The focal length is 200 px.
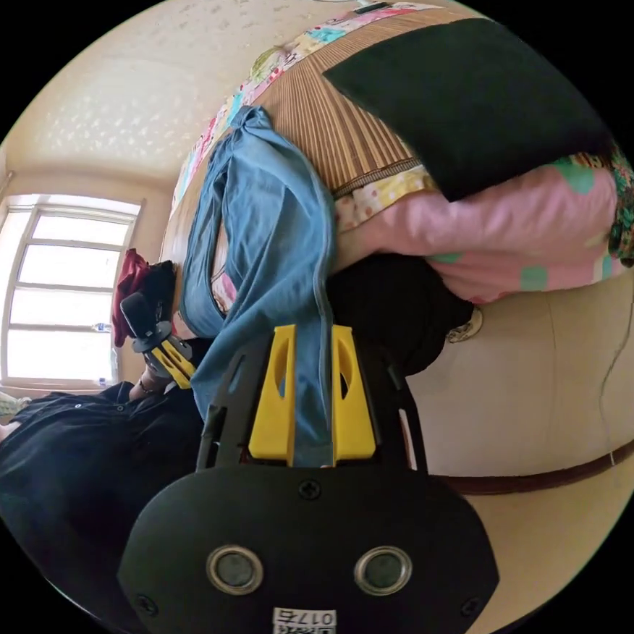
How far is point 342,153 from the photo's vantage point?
278mm

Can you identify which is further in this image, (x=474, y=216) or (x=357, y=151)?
(x=357, y=151)

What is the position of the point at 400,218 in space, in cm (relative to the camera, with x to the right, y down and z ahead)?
(10.5, -12.4, 23.0)

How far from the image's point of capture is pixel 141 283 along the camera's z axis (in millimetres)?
708

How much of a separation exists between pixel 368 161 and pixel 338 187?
0.061 m

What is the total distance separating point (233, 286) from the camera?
0.440 m

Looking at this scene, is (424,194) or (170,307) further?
(170,307)

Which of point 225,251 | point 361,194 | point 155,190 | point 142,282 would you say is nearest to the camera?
point 361,194

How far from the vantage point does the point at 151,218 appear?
1.762m

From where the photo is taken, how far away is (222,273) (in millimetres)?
477

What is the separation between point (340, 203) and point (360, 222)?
52mm

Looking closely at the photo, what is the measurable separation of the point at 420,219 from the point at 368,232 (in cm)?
6.8

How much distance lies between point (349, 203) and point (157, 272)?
3.209 feet

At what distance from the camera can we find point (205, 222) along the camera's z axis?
61.5cm

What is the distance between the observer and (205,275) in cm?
54.1

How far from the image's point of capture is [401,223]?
23.2 cm

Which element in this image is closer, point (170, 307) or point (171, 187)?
point (170, 307)

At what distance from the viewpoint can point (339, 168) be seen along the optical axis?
10.96 inches

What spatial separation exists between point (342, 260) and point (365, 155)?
0.175 meters

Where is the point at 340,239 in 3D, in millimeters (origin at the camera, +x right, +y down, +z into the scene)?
(31, -101, 258)

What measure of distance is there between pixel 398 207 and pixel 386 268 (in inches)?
3.17

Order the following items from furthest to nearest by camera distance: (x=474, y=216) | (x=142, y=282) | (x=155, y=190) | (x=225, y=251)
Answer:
(x=155, y=190) > (x=142, y=282) > (x=225, y=251) > (x=474, y=216)

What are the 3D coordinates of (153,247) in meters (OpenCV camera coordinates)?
(-1.846, -0.836, 1.800)
